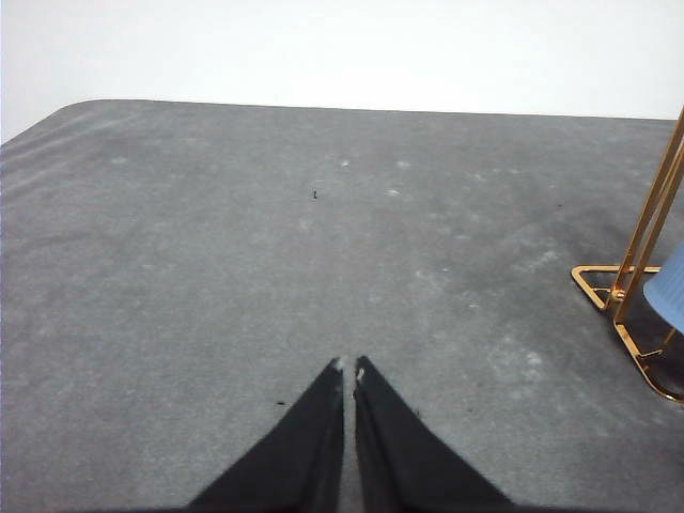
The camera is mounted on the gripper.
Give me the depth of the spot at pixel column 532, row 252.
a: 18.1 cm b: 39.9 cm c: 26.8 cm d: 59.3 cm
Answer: b: 39.9 cm
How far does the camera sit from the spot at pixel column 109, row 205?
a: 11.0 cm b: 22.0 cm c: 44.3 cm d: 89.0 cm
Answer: c: 44.3 cm
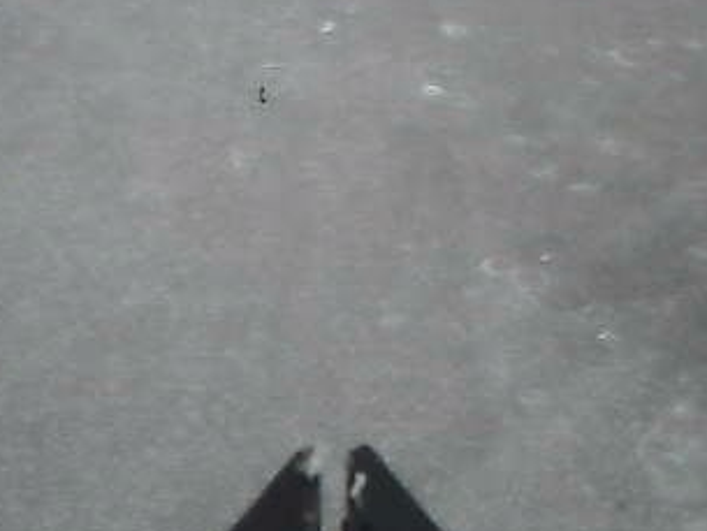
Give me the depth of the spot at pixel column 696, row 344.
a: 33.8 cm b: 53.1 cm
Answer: a: 33.8 cm
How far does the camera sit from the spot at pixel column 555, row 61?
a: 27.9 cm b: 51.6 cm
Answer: b: 51.6 cm
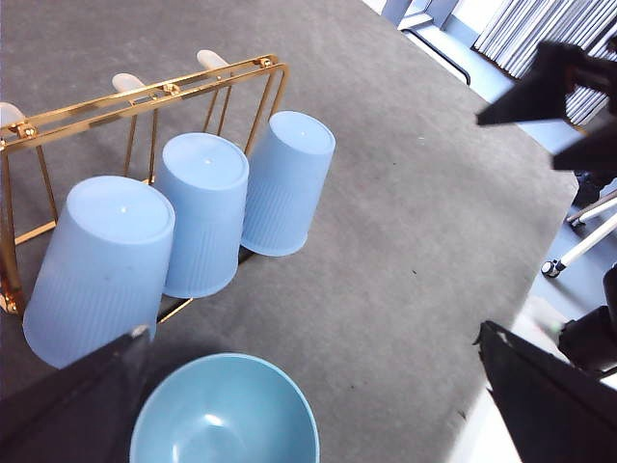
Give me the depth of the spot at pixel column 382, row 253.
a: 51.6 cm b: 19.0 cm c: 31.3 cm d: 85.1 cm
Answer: a: 51.6 cm
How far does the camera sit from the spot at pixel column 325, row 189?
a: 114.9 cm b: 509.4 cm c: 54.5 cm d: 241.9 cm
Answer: c: 54.5 cm
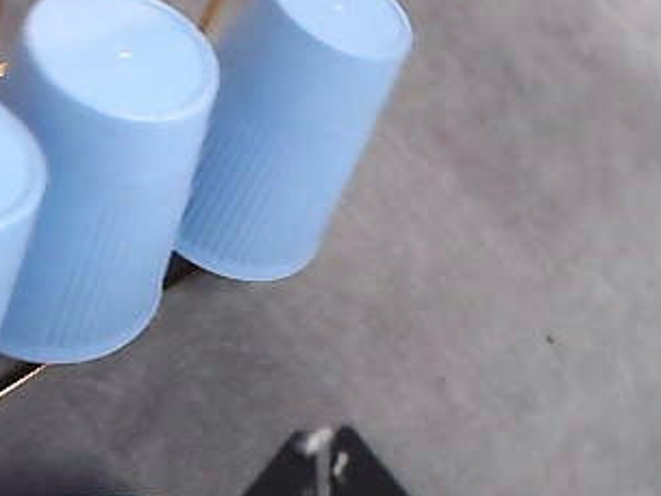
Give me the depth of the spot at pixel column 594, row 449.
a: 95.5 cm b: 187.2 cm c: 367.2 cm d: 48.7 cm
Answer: d: 48.7 cm
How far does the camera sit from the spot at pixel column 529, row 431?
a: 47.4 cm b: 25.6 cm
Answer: a: 47.4 cm
